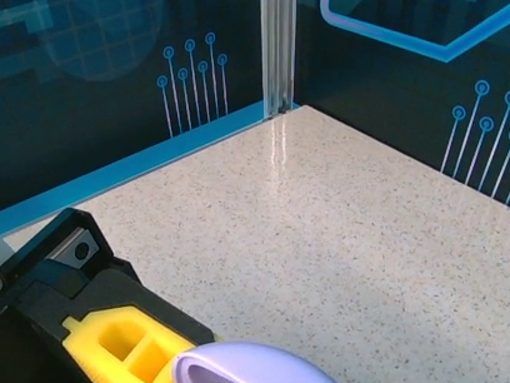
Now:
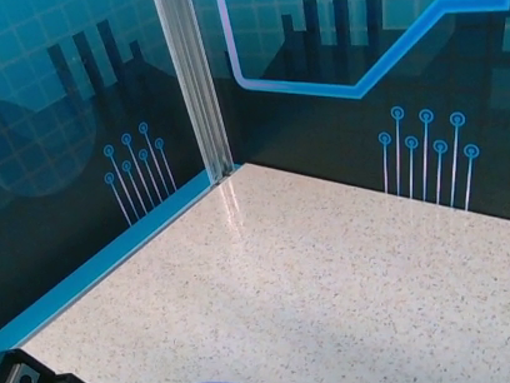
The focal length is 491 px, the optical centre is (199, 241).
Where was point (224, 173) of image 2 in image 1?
[280, 109]
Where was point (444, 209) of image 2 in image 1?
[497, 204]
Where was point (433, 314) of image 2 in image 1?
[447, 305]
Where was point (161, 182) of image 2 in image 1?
[214, 101]
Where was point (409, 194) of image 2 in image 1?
[465, 180]
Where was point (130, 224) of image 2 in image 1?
[171, 135]
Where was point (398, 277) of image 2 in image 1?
[424, 258]
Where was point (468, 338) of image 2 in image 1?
[475, 338]
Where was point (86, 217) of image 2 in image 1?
[129, 115]
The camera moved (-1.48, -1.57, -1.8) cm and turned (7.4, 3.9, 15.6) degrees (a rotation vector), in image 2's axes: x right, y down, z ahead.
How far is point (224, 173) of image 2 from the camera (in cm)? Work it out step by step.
Match in image 1: (280, 109)
Lens distortion: small
With the camera's turn undone = (280, 109) rotated by (-7.4, -3.9, -15.6) degrees = (216, 163)
Parallax in y = 163 - 173 = -10 px
Pixels from centre = 163 - 241 = -78 px
Depth = (focal length * move down - pixels from centre * move ahead) / parallax = (491 * (-1.57) - (-78) * (-1.8)) / (-10) = (-770.87 - 140.4) / (-10) = -911.27 / (-10) = 91.1 cm
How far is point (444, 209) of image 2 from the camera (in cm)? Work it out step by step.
Match in image 1: (497, 204)
Lens distortion: small
With the camera's turn undone = (497, 204) rotated by (-7.4, -3.9, -15.6) degrees = (439, 196)
Parallax in y = 196 - 209 = -13 px
Pixels from centre = 196 - 241 = -45 px
Depth = (focal length * move down - pixels from centre * move ahead) / parallax = (491 * (-1.57) - (-45) * (-1.8)) / (-13) = (-770.87 - 81) / (-13) = -851.87 / (-13) = 65.5 cm
